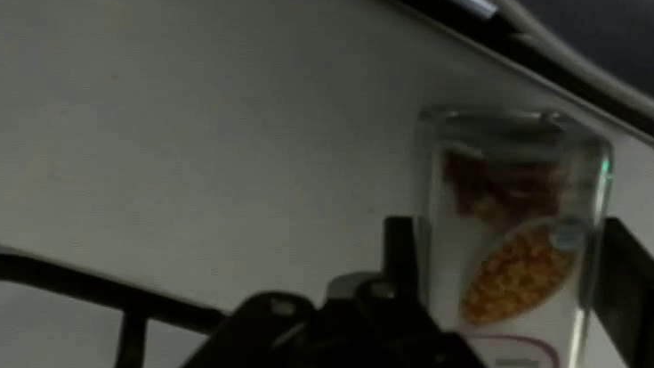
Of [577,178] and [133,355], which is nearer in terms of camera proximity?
[577,178]

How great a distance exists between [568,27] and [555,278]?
6.3 cm

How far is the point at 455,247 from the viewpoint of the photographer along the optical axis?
151 millimetres

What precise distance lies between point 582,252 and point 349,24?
8.3 cm

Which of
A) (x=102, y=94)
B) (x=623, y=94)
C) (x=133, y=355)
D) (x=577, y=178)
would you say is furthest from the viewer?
(x=133, y=355)

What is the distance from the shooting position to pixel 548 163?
144 mm

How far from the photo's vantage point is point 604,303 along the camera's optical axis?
151 mm

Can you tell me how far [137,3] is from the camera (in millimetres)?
162

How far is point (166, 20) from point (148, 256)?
0.209 feet

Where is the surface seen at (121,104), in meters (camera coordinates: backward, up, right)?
(-0.169, 0.020, -0.051)

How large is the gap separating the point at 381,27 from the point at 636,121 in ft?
0.290

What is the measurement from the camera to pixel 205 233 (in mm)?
185

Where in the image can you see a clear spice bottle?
(517, 272)

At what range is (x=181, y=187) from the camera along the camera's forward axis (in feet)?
0.588

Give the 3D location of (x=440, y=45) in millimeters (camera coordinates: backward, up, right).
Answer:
(-180, 38, 32)

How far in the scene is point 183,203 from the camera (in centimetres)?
18.1

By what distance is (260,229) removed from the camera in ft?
0.616
